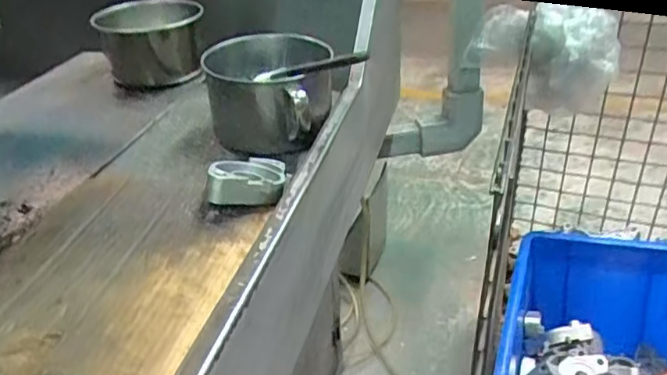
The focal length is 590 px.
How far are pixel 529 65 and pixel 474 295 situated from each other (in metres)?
0.893

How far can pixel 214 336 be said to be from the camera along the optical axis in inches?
14.24

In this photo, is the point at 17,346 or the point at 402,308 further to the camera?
the point at 402,308

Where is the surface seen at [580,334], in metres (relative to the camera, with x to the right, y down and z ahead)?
(0.384, 0.229, 0.914)

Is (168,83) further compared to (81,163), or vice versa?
(168,83)

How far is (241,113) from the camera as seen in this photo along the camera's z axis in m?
0.592

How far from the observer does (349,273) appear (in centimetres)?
159.0

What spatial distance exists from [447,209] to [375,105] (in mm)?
1287

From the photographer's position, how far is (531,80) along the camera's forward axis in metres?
0.950

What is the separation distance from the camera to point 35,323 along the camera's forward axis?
384mm

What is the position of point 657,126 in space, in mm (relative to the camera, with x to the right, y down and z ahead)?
(704, -132, 1280)

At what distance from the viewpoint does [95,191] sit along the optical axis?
0.535 m

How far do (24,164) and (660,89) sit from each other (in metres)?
1.189

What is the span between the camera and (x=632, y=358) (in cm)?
105.7

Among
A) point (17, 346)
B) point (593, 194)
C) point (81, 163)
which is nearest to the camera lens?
point (17, 346)

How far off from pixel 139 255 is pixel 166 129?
9.88 inches

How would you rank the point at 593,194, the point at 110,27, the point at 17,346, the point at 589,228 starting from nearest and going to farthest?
1. the point at 17,346
2. the point at 110,27
3. the point at 593,194
4. the point at 589,228

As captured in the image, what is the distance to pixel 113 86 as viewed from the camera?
77.6 centimetres

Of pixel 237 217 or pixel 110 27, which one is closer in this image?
pixel 237 217

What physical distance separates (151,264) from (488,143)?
2.324 meters

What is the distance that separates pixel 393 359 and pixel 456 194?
86.7 cm

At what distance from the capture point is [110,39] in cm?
75.4

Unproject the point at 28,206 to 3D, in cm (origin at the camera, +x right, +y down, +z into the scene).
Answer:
(-28.8, 1.8, 55.6)
